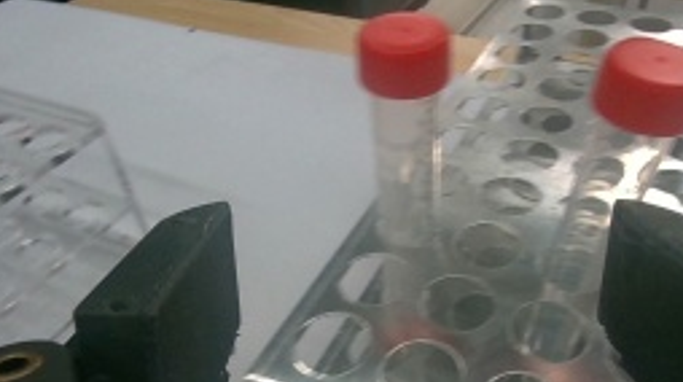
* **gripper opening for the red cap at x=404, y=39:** 0.8 in.
